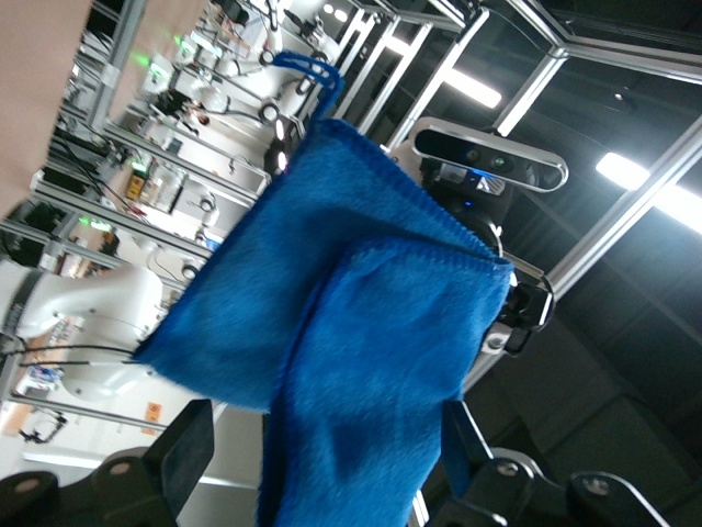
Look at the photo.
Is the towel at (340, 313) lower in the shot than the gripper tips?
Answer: No.
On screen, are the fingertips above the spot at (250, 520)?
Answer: Yes.
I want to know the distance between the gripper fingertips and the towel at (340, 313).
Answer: Something like 51 mm.
